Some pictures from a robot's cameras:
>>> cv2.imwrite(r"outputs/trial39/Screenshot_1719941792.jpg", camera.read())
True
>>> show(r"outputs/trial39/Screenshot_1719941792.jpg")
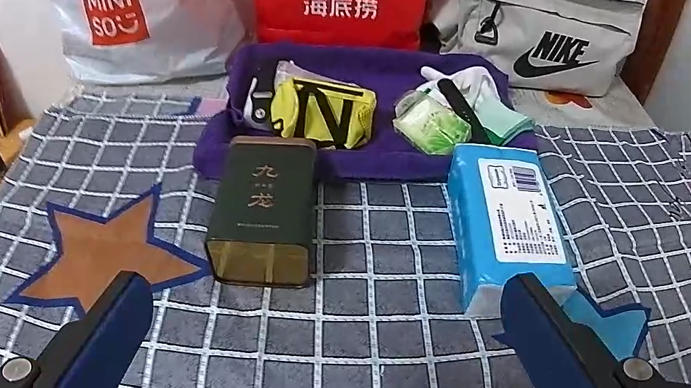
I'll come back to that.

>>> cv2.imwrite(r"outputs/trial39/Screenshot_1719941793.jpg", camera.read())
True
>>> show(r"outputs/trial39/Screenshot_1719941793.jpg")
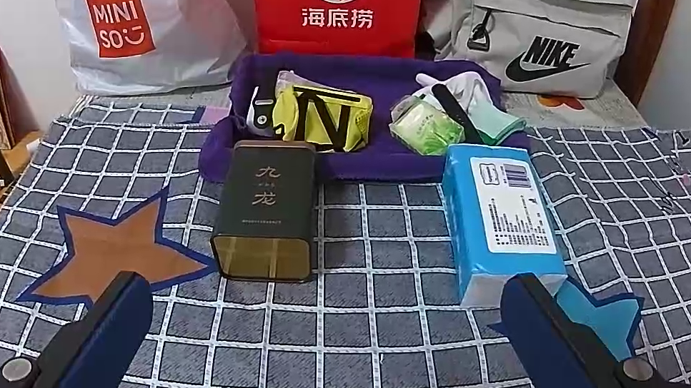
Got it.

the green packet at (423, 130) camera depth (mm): 487
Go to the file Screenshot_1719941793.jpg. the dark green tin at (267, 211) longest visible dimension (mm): 130
